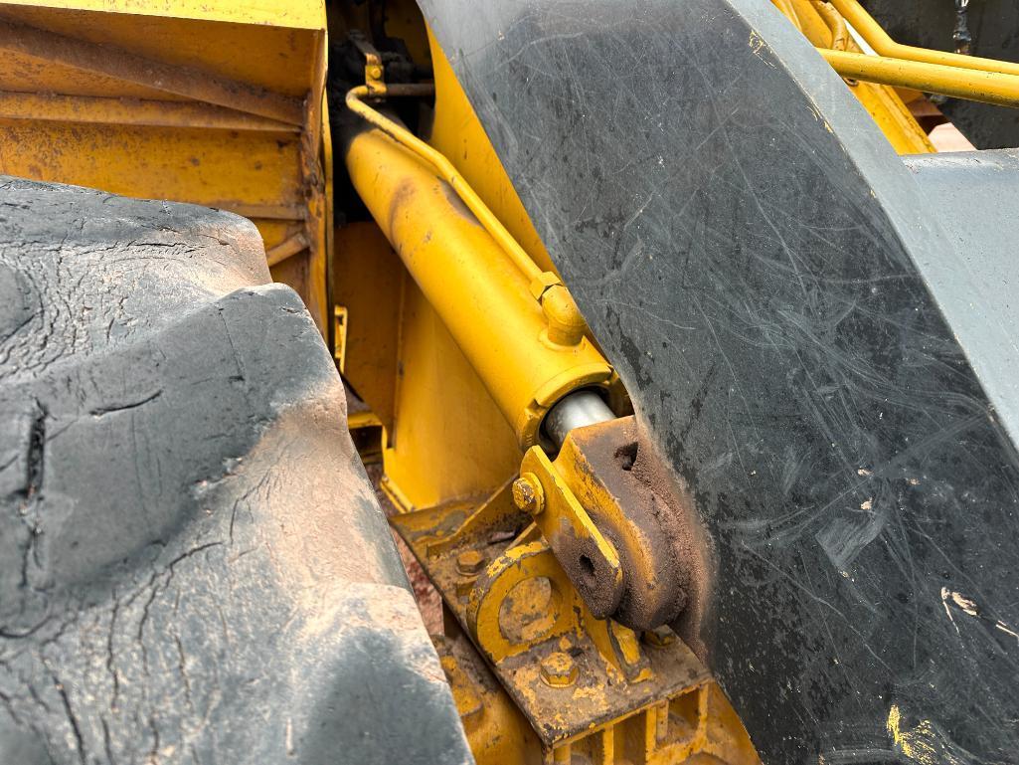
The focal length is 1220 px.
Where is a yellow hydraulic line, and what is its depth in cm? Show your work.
Pixel: (442, 169)
Endpoints: (363, 86), (540, 276)
Apparent span = sqrt((540 - 363)^2 + (276 - 86)^2) = 260 px
Actual span: about 27.8 cm
Depth = focal length * actual span / apparent span = 1220 * 27.8 / 260 = 130.4 cm
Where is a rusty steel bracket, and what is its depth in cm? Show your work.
Pixel: (542, 622)
Endpoints: (411, 512), (649, 708)
Apparent span = sqrt((649 - 411)^2 + (708 - 512)^2) = 308 px
Actual span: about 29.6 cm
Depth = focal length * actual span / apparent span = 1220 * 29.6 / 308 = 117.2 cm
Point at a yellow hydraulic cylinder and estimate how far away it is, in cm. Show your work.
Pixel: (473, 285)
Endpoints: (354, 131), (562, 395)
Apparent span = sqrt((562 - 354)^2 + (395 - 131)^2) = 336 px
Actual span: about 34.5 cm
Depth = focal length * actual span / apparent span = 1220 * 34.5 / 336 = 125.3 cm
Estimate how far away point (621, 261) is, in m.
0.984
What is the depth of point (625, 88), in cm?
96.2
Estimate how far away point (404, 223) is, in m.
1.380
